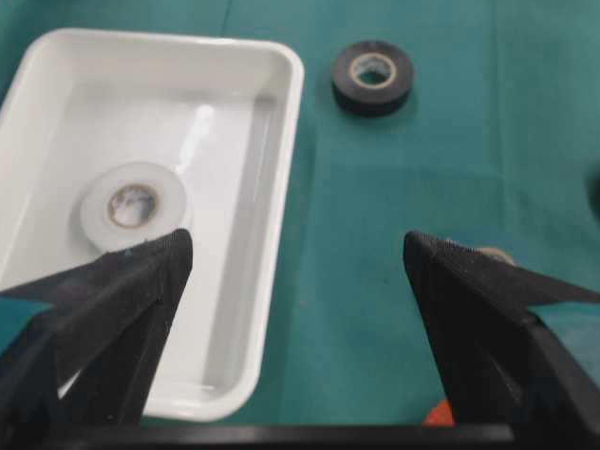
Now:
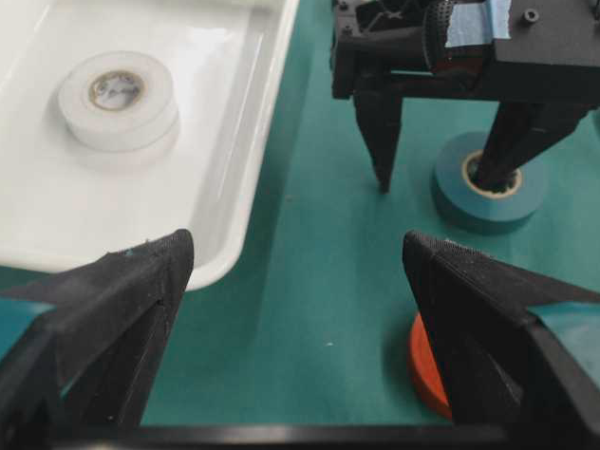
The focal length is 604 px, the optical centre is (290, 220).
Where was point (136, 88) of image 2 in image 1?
[151, 203]
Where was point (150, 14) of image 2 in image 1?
[159, 111]
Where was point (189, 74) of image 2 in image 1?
[200, 175]
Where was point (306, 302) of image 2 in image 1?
[320, 411]
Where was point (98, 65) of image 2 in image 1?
[114, 180]
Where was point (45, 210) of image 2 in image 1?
hidden
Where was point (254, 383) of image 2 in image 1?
out of view
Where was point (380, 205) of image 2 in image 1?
[385, 306]
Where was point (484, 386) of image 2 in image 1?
on the gripper
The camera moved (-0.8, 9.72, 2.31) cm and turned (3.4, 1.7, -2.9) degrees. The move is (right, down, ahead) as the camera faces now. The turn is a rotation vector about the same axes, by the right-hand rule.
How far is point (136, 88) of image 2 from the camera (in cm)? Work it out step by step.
In image 1: (151, 203)
Lens distortion: small
With the camera's turn undone = (151, 203) rotated by (-3.4, -1.7, 2.9) degrees = (132, 231)
Shift in y = 231 - 88 = 143 px
Pixels from centre = 231 - 220 = 11 px
Depth = (focal length * move down - pixels from centre * move ahead) / shift = (604 * 9.72 - 11 * 2.31) / 143 = (5870.88 - 25.41) / 143 = 5845.47 / 143 = 40.9 cm
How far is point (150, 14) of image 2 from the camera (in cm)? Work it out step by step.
In image 1: (159, 111)
Lens distortion: small
With the camera's turn undone = (159, 111) rotated by (-3.4, -1.7, 2.9) degrees = (146, 140)
Shift in y = 140 - 14 = 126 px
Pixels from centre = 140 - 220 = -80 px
Depth = (focal length * move down - pixels from centre * move ahead) / shift = (604 * 9.72 - (-80) * 2.31) / 126 = (5870.88 - (-184.8)) / 126 = 6055.68 / 126 = 48.1 cm
